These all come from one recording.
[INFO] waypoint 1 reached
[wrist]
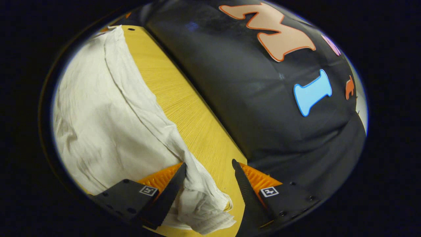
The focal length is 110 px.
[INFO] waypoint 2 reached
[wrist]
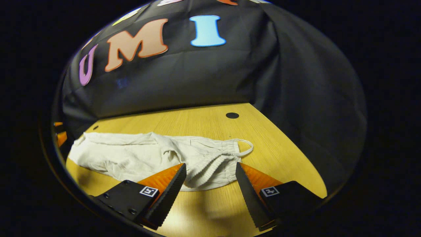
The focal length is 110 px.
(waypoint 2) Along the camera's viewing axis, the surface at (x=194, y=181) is 148 millimeters out.
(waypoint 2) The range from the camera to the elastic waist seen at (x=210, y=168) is 163 millimeters.
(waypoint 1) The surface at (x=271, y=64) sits 311 millimeters from the camera.
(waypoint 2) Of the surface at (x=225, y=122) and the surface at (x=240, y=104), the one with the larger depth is the surface at (x=240, y=104).
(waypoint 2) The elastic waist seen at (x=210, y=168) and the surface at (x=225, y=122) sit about 235 millimeters from each other.
